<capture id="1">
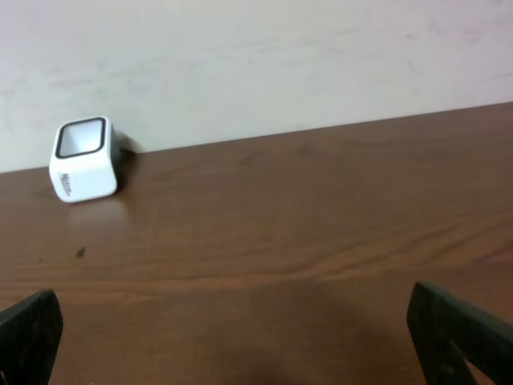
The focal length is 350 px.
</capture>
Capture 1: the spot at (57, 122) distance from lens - 57.6 cm
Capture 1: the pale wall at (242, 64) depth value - 55.2 cm
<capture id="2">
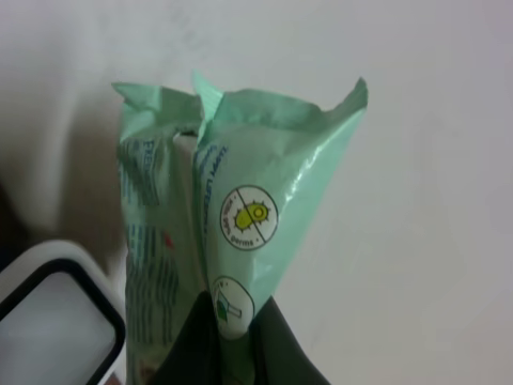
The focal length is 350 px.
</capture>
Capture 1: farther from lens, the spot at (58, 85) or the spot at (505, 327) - The spot at (58, 85)
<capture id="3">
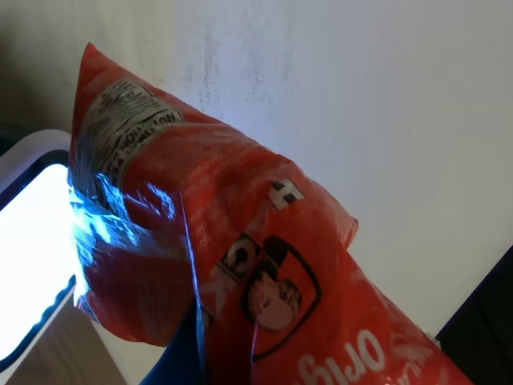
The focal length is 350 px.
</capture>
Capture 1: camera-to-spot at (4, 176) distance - 59.9 cm
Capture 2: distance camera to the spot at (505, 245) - 18.5 cm
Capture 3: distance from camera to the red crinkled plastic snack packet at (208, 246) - 7.1 cm
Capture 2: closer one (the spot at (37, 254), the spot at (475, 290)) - The spot at (37, 254)
